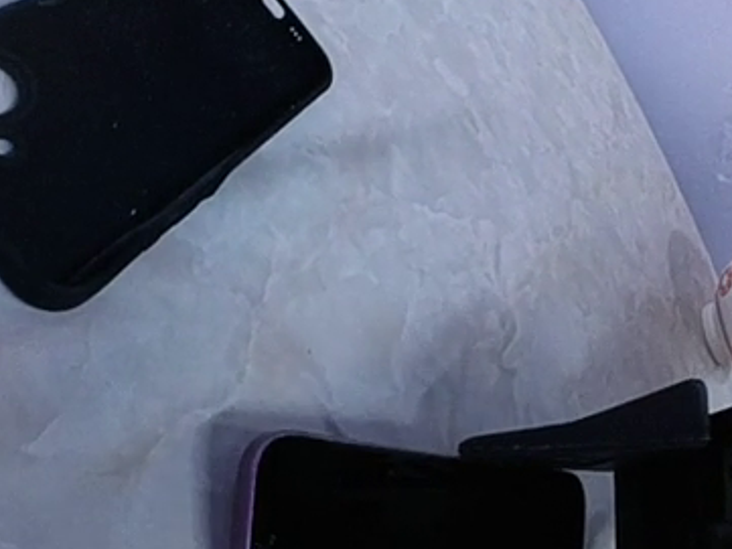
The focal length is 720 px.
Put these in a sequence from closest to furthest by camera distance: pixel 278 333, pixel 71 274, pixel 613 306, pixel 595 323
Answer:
1. pixel 71 274
2. pixel 278 333
3. pixel 595 323
4. pixel 613 306

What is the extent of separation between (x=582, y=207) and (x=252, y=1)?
0.774 ft

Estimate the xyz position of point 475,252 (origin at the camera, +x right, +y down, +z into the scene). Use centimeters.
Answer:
(4.6, -1.0, 30.1)

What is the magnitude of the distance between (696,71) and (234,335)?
1.946ft

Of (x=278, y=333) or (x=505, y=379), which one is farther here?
(x=505, y=379)

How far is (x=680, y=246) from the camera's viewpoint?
52.8 centimetres

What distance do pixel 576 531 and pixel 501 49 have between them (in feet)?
0.917

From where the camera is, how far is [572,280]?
0.362m

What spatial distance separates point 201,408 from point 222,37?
126mm

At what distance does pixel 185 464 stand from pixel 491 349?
0.492 feet

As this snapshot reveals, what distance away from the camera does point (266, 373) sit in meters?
0.200

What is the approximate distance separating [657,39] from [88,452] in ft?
2.137

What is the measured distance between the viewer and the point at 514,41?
426 mm

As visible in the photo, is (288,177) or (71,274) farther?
(288,177)

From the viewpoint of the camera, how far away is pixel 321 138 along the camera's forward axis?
25.5 centimetres

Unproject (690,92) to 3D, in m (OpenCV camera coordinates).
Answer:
(0.312, -0.180, 0.631)

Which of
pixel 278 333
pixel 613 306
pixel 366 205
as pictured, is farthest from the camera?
pixel 613 306

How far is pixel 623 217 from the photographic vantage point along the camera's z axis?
0.449 metres

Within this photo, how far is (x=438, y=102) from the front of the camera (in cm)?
32.6

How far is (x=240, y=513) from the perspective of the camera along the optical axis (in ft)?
0.558

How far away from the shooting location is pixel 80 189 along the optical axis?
0.173m

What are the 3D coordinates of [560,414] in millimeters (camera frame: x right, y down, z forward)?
(87, 61, 307)
